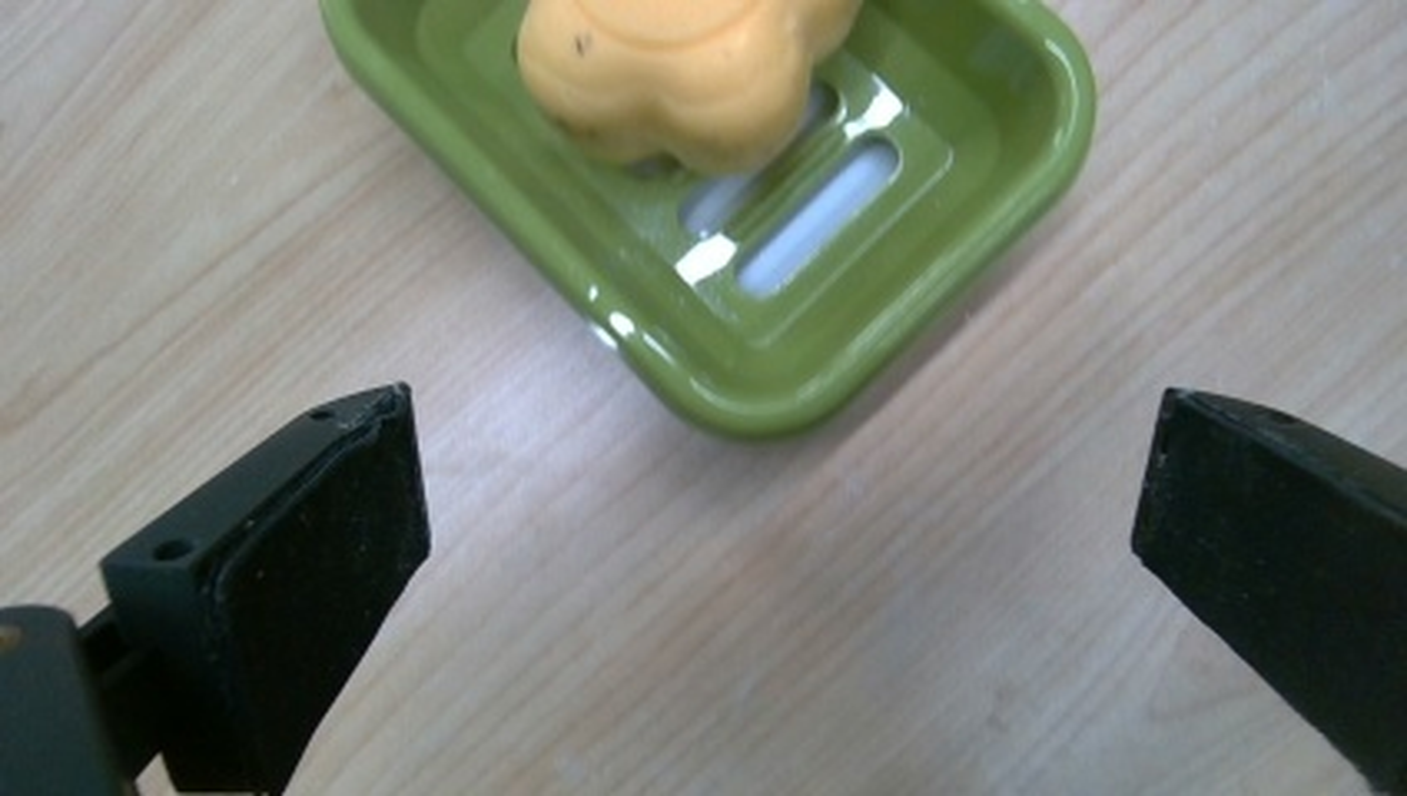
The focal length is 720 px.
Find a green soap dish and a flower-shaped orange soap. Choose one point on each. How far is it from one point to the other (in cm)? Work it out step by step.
Green soap dish: at (758, 283), depth ≈ 14.9 cm
Flower-shaped orange soap: at (662, 74), depth ≈ 11.6 cm
Offset across the image ≈ 3.4 cm
Depth offset = 14.9 - 11.6 = 3.3 cm
Distance = √(offset across the image² + depth offset²) = √(3.4² + 3.3²) = 4.7 cm
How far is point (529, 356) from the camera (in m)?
0.16
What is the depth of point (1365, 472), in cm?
6.5
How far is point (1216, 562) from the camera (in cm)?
7.8
